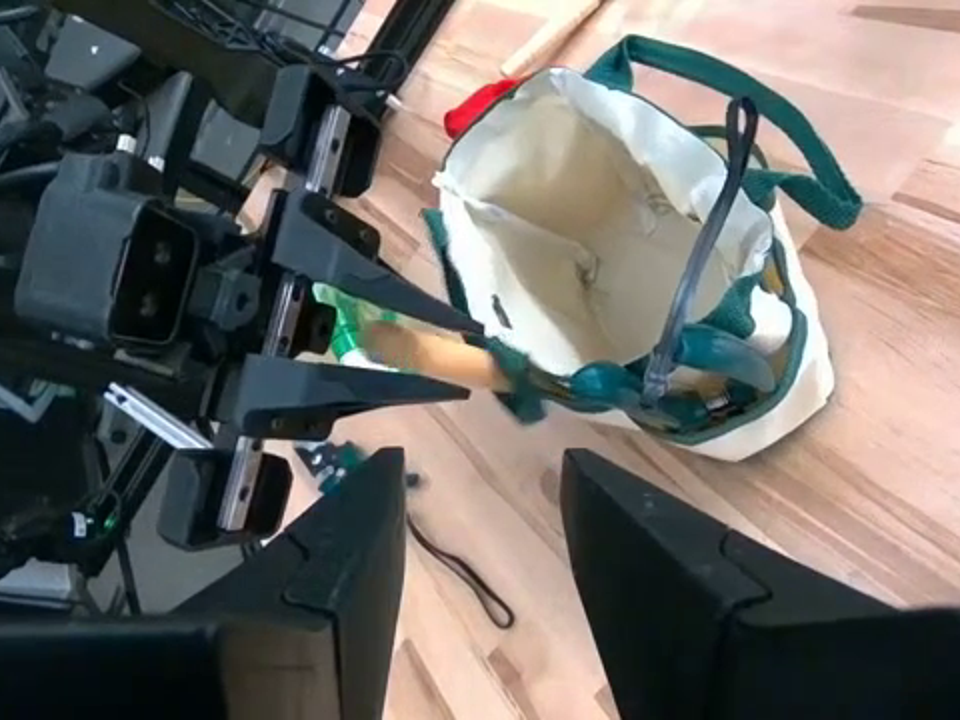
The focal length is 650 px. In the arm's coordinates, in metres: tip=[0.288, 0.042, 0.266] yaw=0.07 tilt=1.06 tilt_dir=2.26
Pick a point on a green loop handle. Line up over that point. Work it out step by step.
Green loop handle: pixel (827, 197)
Going straight down, the gripper lands at: (908, 586)
Offset right in the picture ≈ 0.034 m (measured parallel to the ground, though from here the point appears left of the landing spot)
Offset up in the picture ≈ 0.123 m
Picture right, in the arm's axes = (cos(yaw), sin(yaw)) = (cos(0.07), sin(0.07)) = (0.998, 0.070)
Picture up, in the arm's axes = (-sin(yaw), cos(yaw)) = (-0.070, 0.998)
Move = offset right · picture right + offset up · picture up = 0.034 · (0.998, 0.070) + 0.123 · (-0.070, 0.998) = (0.025, 0.125) m
Goal = tip + move = (0.288, 0.042) + (0.025, 0.125) = (0.313, 0.167) m
Distance to move = √(0.025² + 0.125²) = 0.127 m
Already lined up (within 0.02 m)? 0.127 ≥ 0.02, so no
